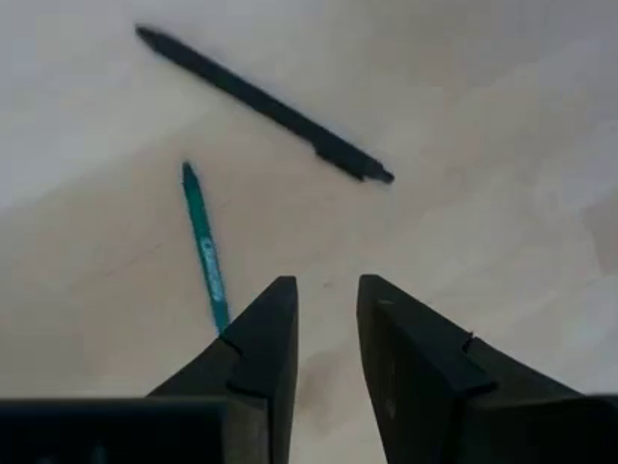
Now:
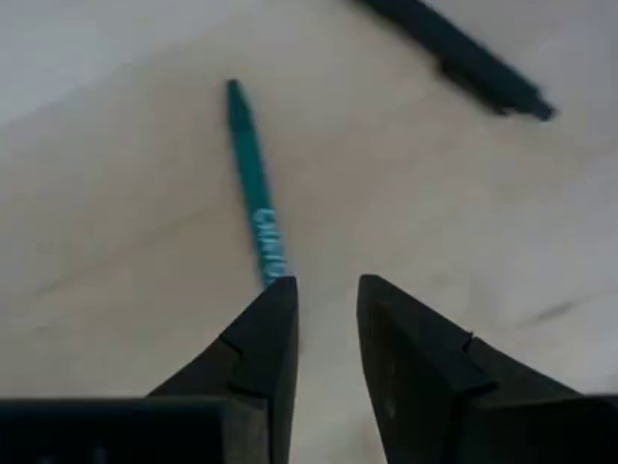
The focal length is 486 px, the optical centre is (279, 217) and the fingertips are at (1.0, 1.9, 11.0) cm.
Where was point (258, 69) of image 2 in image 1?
[201, 155]
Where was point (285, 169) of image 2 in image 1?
[219, 216]
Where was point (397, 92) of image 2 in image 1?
[289, 167]
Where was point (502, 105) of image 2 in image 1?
[359, 174]
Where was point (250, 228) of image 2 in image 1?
[198, 250]
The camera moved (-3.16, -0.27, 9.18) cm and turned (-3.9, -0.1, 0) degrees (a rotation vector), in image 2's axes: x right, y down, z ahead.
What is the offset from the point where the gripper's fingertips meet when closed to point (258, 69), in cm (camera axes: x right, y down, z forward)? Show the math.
In image 1: (201, 155)
Lens distortion: small
Corrected for the turn = (201, 155) rotated by (3.9, 0.1, 0) degrees = (201, 121)
Shift in x = 201 - 258 = -57 px
Pixels from centre = 201 - 279 = -78 px
Depth = (focal length × move right - pixels from centre × move ahead) / shift = (486 × (-3.16) - (-78) × 9.18) / (-57) = (-1535.76 - (-716.04)) / (-57) = -819.72 / (-57) = 14.4 cm
Right of the camera = (x - centre x) × depth / focal length = (258 - 279) × 14.4 / 486 = -0.6 cm
Down from the camera = (y - centre y) × depth / focal length = (69 - 217) × 14.4 / 486 = -4.4 cm
From the fingertips = (right, down, depth) - fingertips = (-0.6, -4.4, 14.4) - (1.0, 1.9, 11.0) = (-1.6, -6.3, 3.4) cm
Between the fingers? no
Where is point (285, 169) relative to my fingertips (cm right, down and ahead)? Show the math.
In image 1: (219, 216)
Lens distortion: small
Corrected for the turn = (219, 216) rotated by (3.9, 0.1, 0) degrees = (220, 183)
Shift in x = 220 - 285 = -65 px
Pixels from centre = 220 - 279 = -59 px
Depth = (focal length × move right - pixels from centre × move ahead) / shift = (486 × (-3.16) - (-59) × 9.18) / (-65) = (-1535.76 - (-541.62)) / (-65) = -994.14 / (-65) = 15.3 cm
Right of the camera = (x - centre x) × depth / focal length = (285 - 279) × 15.3 / 486 = 0.2 cm
Down from the camera = (y - centre y) × depth / focal length = (169 - 217) × 15.3 / 486 = -1.5 cm
From the fingertips = (right, down, depth) - fingertips = (0.2, -1.5, 15.3) - (1.0, 1.9, 11.0) = (-0.8, -3.4, 4.3) cm
Between the fingers? no
